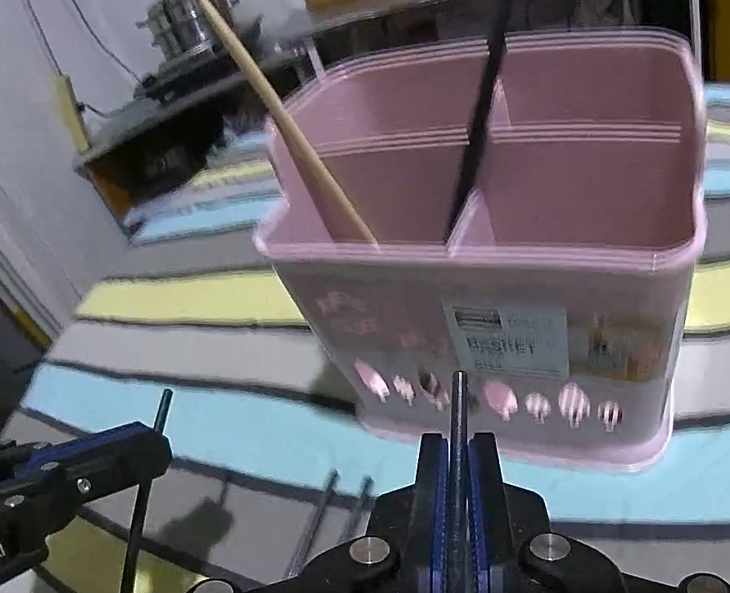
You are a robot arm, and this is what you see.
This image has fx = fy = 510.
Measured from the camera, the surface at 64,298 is 1.217m away.
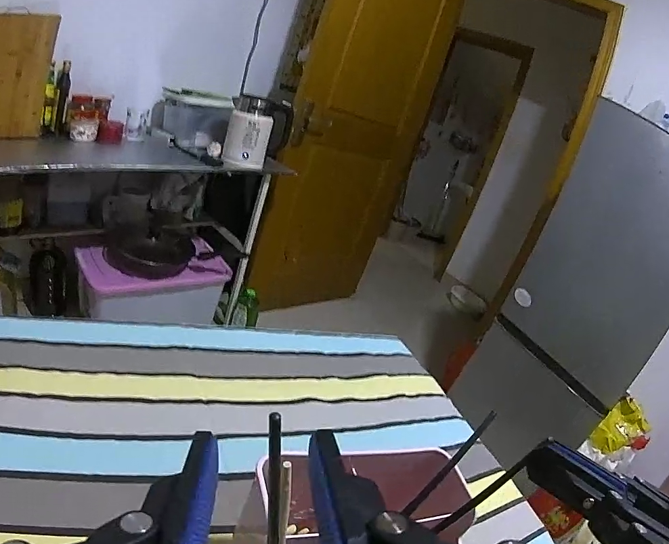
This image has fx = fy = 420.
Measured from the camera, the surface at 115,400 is 0.366m away.
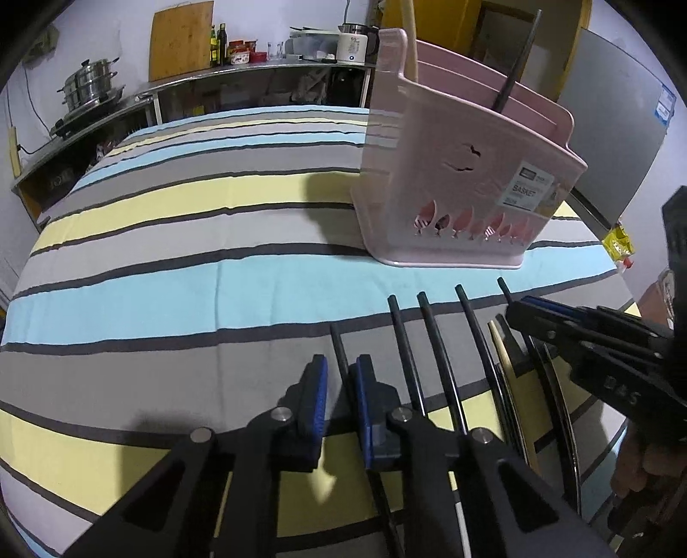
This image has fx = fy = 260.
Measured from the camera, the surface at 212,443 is 0.062m away.
